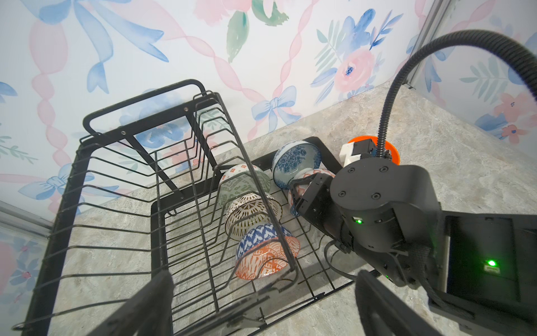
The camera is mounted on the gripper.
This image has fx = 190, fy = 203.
The side of the gripper that the blue floral bowl at (x=295, y=151) is on is the right.
The fingertips would come level with the blue floral bowl at (x=295, y=151) after a forward move of 31.9 cm.
